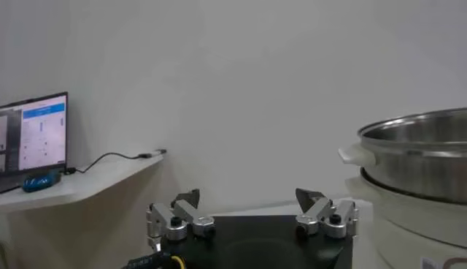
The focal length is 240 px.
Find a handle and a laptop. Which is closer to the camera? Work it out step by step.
Handle: at (357, 156), depth ~ 37.8 cm
Laptop: at (33, 118), depth ~ 75.9 cm
Depths: 37.8 < 75.9
Closer: handle
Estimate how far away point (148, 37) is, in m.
0.711
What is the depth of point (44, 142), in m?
0.733
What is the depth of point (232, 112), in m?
0.702
